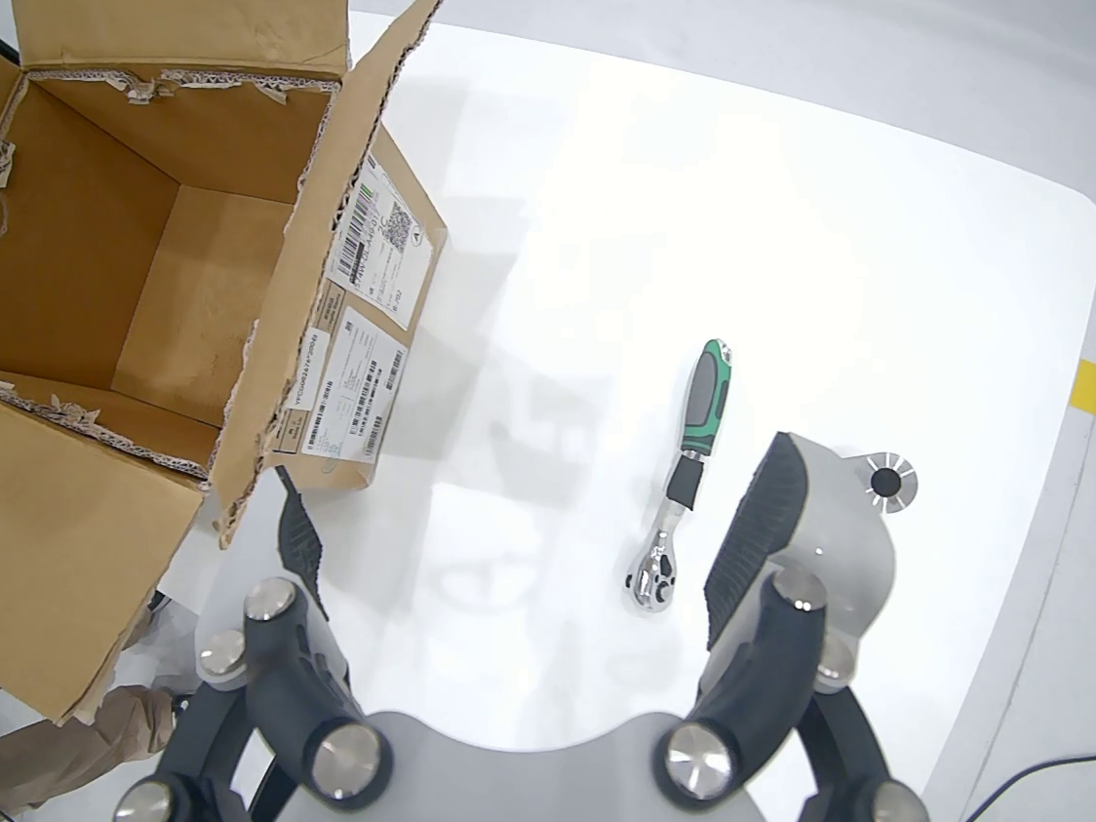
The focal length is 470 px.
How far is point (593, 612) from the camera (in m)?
0.353
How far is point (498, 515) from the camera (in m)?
0.373
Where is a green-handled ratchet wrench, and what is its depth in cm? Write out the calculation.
Position in the image: (651, 581)
Endpoints: (643, 608), (718, 340)
Size in the image = √((718 - 643)² + (608 - 340)²) = 278 px
Actual size ≈ 20.2 cm
Depth = focal length · actual size / size in the image = 470 · 20.2 / 278 = 34.2 cm
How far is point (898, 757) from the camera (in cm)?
31.0
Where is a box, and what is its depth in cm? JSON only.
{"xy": [192, 246], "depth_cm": 43.3}
